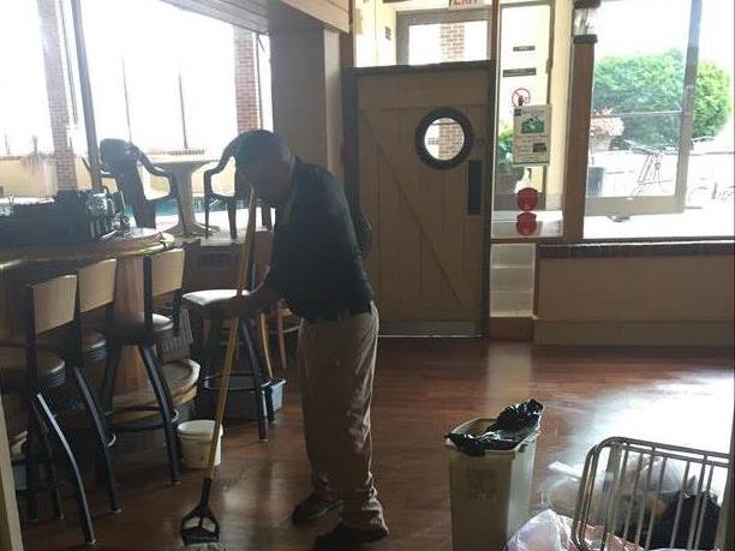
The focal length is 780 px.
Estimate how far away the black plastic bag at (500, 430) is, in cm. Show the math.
Edges: (452, 445), (543, 406)
Actual size ≈ 31.1 cm
Size in the image = √((543 − 452)² + (445 − 406)²) = 99 px
Depth = focal length × actual size / size in the image = 780 × 31.1 / 99 = 245.0 cm
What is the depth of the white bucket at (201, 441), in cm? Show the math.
Edges: (200, 419), (200, 469)
Actual size ≈ 23.1 cm
Size in the image = 469 − 419 = 50 px
Depth = focal length × actual size / size in the image = 780 × 23.1 / 50 = 360.4 cm
